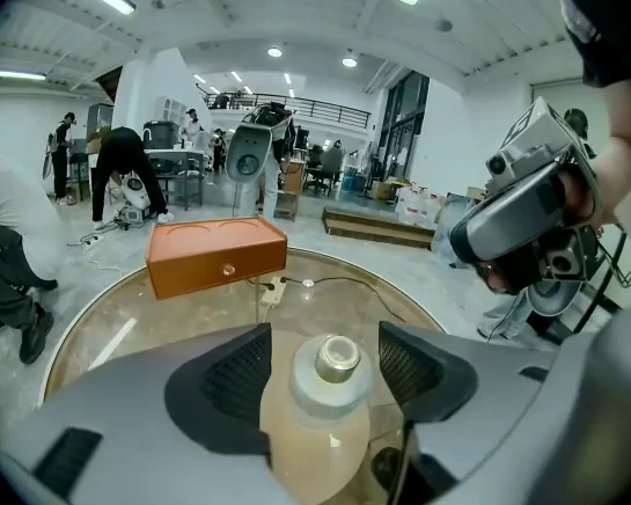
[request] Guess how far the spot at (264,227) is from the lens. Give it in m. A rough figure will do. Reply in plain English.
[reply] Seen from the camera, the spot at (264,227) lies at a depth of 0.4 m.
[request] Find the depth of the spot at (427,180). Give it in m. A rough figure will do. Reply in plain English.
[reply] The picture puts the spot at (427,180) at a depth of 3.0 m.
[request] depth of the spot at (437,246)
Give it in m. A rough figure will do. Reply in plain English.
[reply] Measured from the camera, the spot at (437,246) is 2.0 m away.
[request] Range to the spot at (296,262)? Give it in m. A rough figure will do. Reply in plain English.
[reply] From the viewpoint of this photo, the spot at (296,262) is 0.5 m away.
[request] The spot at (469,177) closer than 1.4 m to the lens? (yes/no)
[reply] No
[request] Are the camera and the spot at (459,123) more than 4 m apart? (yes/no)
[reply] No
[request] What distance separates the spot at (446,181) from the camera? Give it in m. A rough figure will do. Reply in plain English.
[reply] The depth of the spot at (446,181) is 2.5 m.
